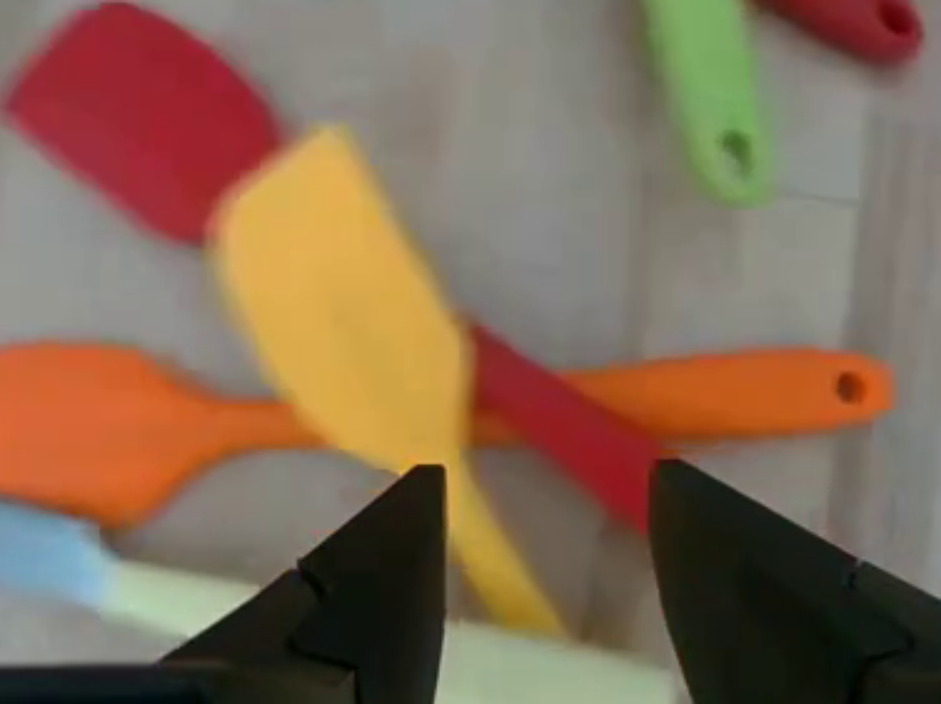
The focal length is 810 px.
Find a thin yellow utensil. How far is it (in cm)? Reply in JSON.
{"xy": [350, 325], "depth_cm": 15.0}
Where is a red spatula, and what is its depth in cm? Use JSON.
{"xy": [128, 101], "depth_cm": 16.5}
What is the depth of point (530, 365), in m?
0.155
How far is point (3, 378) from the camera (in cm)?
15.9
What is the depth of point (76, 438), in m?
0.157
